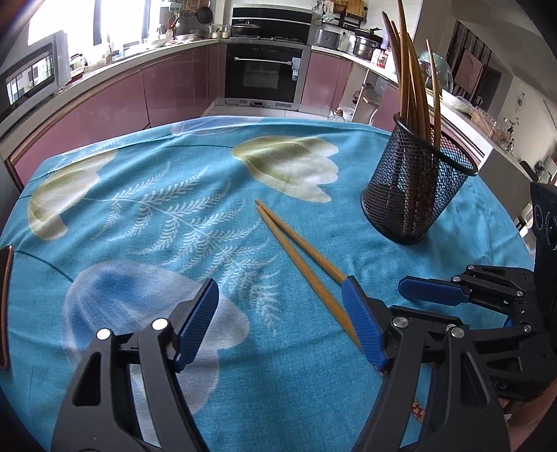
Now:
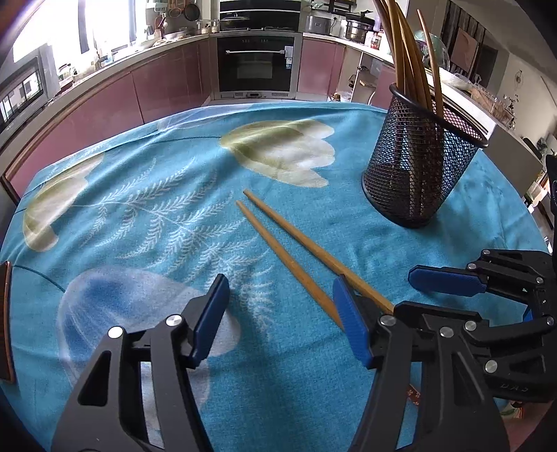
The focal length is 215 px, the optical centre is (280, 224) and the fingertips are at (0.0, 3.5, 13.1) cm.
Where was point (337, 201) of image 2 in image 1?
[338, 216]
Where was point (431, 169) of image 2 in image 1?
[425, 193]
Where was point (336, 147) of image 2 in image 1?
[339, 166]
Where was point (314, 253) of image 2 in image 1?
[317, 261]
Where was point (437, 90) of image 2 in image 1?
[437, 119]
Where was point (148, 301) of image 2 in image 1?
[162, 296]
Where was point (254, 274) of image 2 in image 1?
[263, 277]
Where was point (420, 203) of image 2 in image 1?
[413, 222]
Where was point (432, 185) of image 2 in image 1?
[424, 207]
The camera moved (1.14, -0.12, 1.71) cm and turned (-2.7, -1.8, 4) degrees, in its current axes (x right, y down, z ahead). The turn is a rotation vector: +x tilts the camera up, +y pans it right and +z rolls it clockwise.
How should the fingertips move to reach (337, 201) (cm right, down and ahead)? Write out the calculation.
Same point in image 1: (338, 216)
Lens distortion: small
With the camera's turn undone = (338, 216) rotated by (2.7, 1.8, -4) degrees = (344, 201)
Shift in x = 344 − 337 = 7 px, too small to triangulate
Estimated depth ≈ 17.4 cm
Right of the camera ≈ 4.7 cm
Down from the camera ≈ -2.0 cm
From the fingertips = (right, down, depth) − fingertips = (4.7, -2.0, 17.4) − (0.0, 3.5, 13.1) = (4.7, -5.5, 4.3) cm
Between the fingers? no
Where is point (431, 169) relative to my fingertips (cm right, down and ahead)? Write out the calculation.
Same point in image 1: (425, 193)
Lens distortion: too large to triangulate
Estimated depth ≈ 12.1 cm
Right of the camera ≈ 10.7 cm
Down from the camera ≈ -3.9 cm
From the fingertips = (right, down, depth) − fingertips = (10.7, -3.9, 12.1) − (0.0, 3.5, 13.1) = (10.7, -7.4, -1.0) cm
Between the fingers? no
